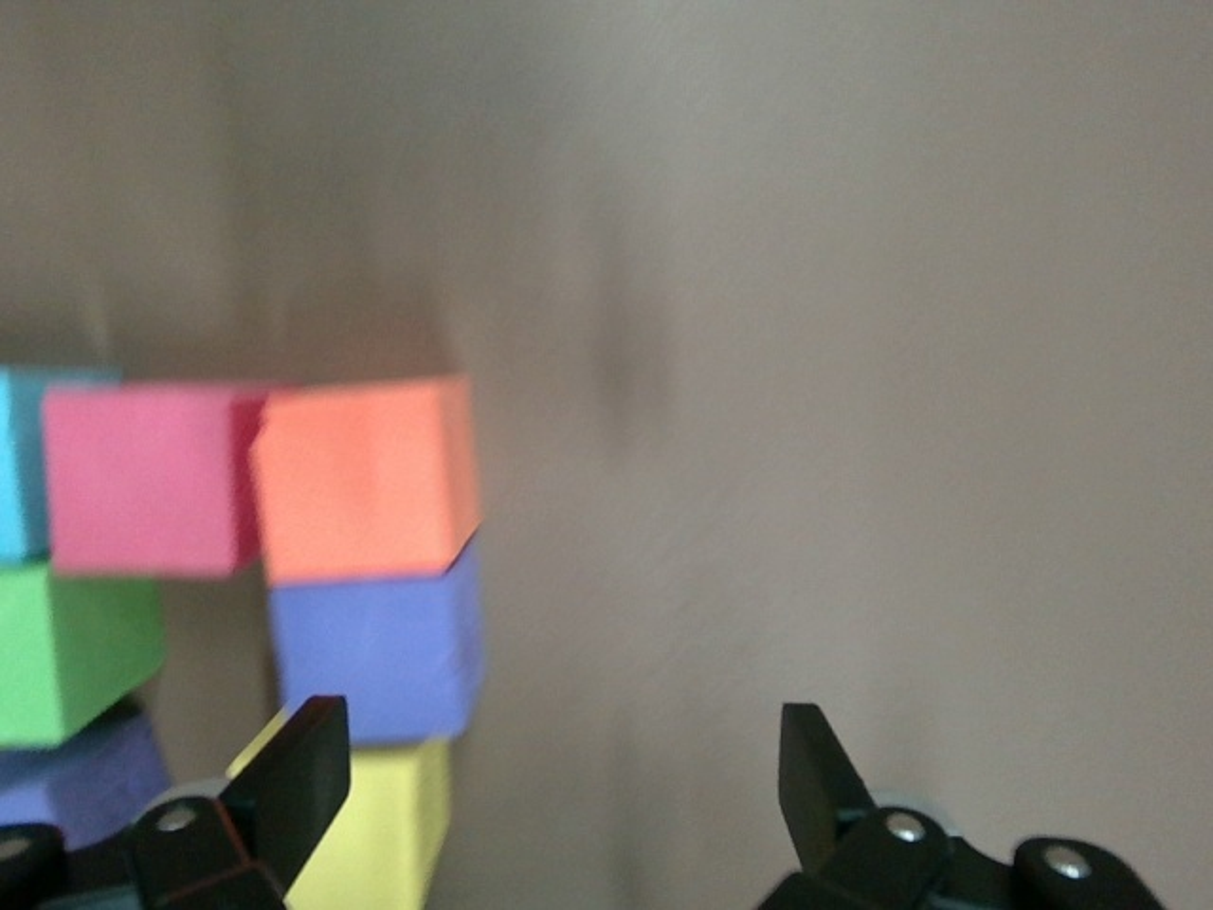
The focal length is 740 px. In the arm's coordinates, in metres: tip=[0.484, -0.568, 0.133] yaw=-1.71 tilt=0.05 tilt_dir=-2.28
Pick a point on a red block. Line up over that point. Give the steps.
Red block: at (148, 488)
Spot straight below the gripper: (574, 575)
Offset right in the picture ≈ -0.135 m
Offset up in the picture ≈ 0.048 m
Picture right, in the arm's axes = (cos(yaw), sin(yaw)) = (cos(-1.71), sin(-1.71)) = (-0.139, -0.990)
Picture up, in the arm's axes = (-sin(yaw), cos(yaw)) = (0.990, -0.139)
Move = offset right × picture right + offset up × picture up = -0.135 × (-0.139, -0.990) + 0.048 × (0.990, -0.139) = (0.066, 0.127) m
Goal = tip + move = (0.484, -0.568) + (0.066, 0.127) = (0.550, -0.441) m
Distance to move = √(0.066² + 0.127²) = 0.143 m
Lined up before moving (within 0.02 m)? 0.143 ≥ 0.02, so no
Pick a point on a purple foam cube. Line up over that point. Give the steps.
Purple foam cube: at (393, 645)
Spot straight below the gripper: (574, 575)
Offset right in the picture ≈ -0.061 m
Offset up in the picture ≈ -0.007 m
Picture right, in the arm's axes = (cos(yaw), sin(yaw)) = (cos(-1.71), sin(-1.71)) = (-0.139, -0.990)
Picture up, in the arm's axes = (-sin(yaw), cos(yaw)) = (0.990, -0.139)
Move = offset right × picture right + offset up × picture up = -0.061 × (-0.139, -0.990) + (-0.007) × (0.990, -0.139) = (0.002, 0.061) m
Goal = tip + move = (0.484, -0.568) + (0.002, 0.061) = (0.486, -0.507) m
Distance to move = √(0.002² + 0.061²) = 0.061 m
Lined up before moving (within 0.02 m)? 0.061 ≥ 0.02, so no
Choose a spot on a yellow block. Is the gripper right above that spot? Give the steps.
Yellow block: at (376, 857)
Spot straight below the gripper: (574, 575)
Offset right in the picture ≈ -0.067 m
Offset up in the picture ≈ -0.077 m
Picture right, in the arm's axes = (cos(yaw), sin(yaw)) = (cos(-1.71), sin(-1.71)) = (-0.139, -0.990)
Picture up, in the arm's axes = (-sin(yaw), cos(yaw)) = (0.990, -0.139)
Move = offset right × picture right + offset up × picture up = -0.067 × (-0.139, -0.990) + (-0.077) × (0.990, -0.139) = (-0.067, 0.077) m
Goal = tip + move = (0.484, -0.568) + (-0.067, 0.077) = (0.417, -0.491) m
Distance to move = √((-0.067)² + 0.077²) = 0.102 m
Lined up (within 0.02 m)? 0.102 ≥ 0.02, so no
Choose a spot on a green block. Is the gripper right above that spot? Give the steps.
Green block: at (82, 639)
Spot straight below the gripper: (574, 575)
Offset right in the picture ≈ -0.172 m
Offset up in the picture ≈ -0.007 m
Picture right, in the arm's axes = (cos(yaw), sin(yaw)) = (cos(-1.71), sin(-1.71)) = (-0.139, -0.990)
Picture up, in the arm's axes = (-sin(yaw), cos(yaw)) = (0.990, -0.139)
Move = offset right × picture right + offset up × picture up = -0.172 × (-0.139, -0.990) + (-0.007) × (0.990, -0.139) = (0.017, 0.171) m
Goal = tip + move = (0.484, -0.568) + (0.017, 0.171) = (0.501, -0.397) m
Distance to move = √(0.017² + 0.171²) = 0.172 m
Lined up (within 0.02 m)? 0.172 ≥ 0.02, so no
